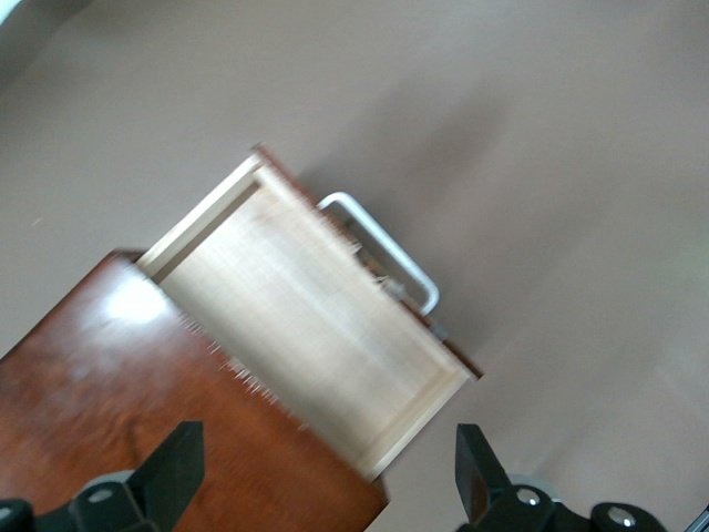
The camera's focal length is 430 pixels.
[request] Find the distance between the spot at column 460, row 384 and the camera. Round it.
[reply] About 45 centimetres
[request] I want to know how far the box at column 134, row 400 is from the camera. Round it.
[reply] About 38 centimetres
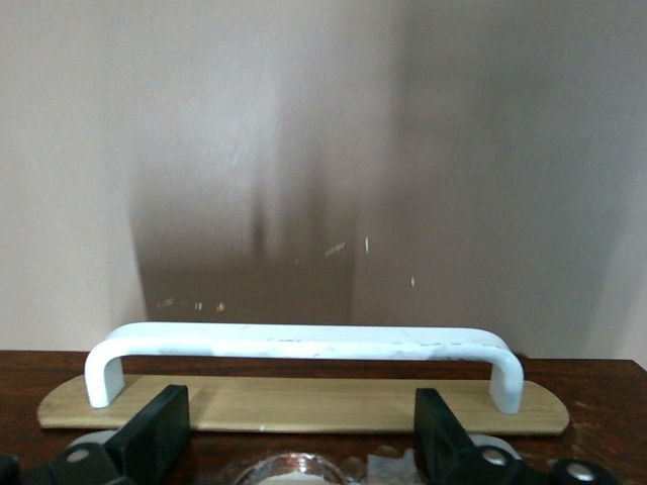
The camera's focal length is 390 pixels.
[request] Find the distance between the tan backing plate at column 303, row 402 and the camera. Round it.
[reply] About 18 centimetres
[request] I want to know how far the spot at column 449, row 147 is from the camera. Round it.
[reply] About 27 centimetres
